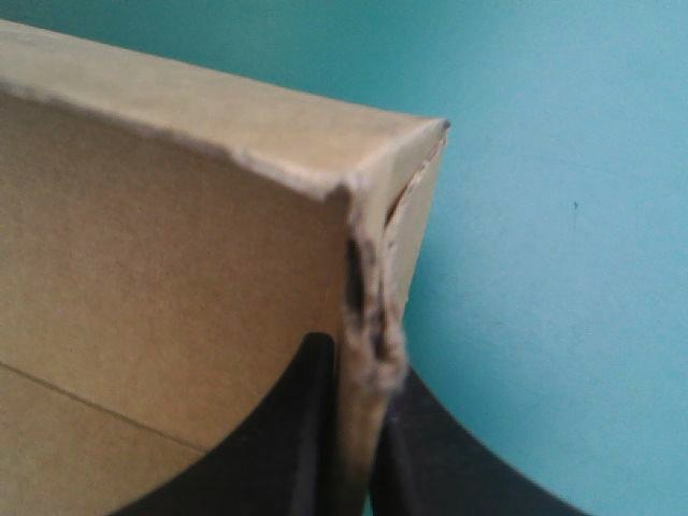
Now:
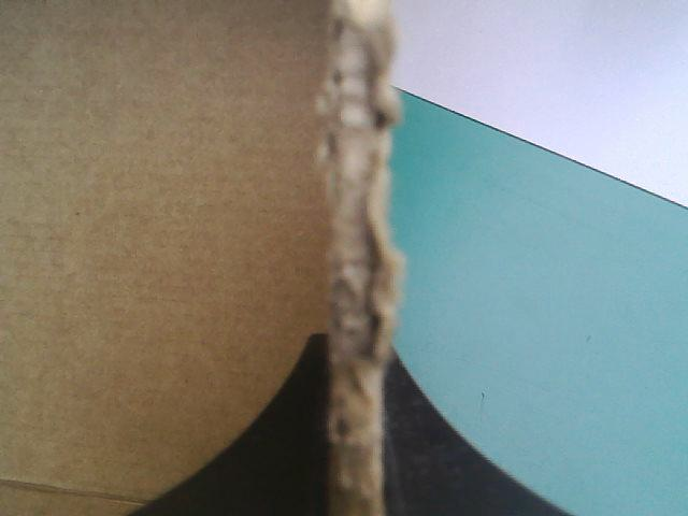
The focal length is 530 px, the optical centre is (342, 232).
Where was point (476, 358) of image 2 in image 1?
[561, 127]
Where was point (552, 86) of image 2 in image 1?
out of view
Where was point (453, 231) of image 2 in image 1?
out of view
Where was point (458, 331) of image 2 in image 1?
[531, 89]
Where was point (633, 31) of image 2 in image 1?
out of view
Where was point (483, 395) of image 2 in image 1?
[570, 180]
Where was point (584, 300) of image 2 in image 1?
out of view
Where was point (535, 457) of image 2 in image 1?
[654, 263]
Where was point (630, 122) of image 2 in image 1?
out of view
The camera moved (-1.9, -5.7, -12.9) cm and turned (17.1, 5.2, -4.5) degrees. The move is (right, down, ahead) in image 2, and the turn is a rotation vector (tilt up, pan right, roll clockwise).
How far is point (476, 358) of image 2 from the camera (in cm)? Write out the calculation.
Match in image 1: (561, 127)
Lens distortion: small
With the camera's turn undone = (561, 127) rotated by (-17.1, -5.2, 4.5) degrees = (506, 302)
Shift in y = 302 − 358 = -56 px
Pixels from centre = 302 − 232 = 70 px
Depth = (focal length × move down − pixels from centre × move ahead) / shift = (530 × (-5.7) − 70 × (-12.9)) / (-56) = (-3021 − (-903)) / (-56) = -2118 / (-56) = 37.8 cm
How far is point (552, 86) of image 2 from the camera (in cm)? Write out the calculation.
Match in image 1: out of view, so can't triangulate
Depth by eye ≈ 50.2 cm
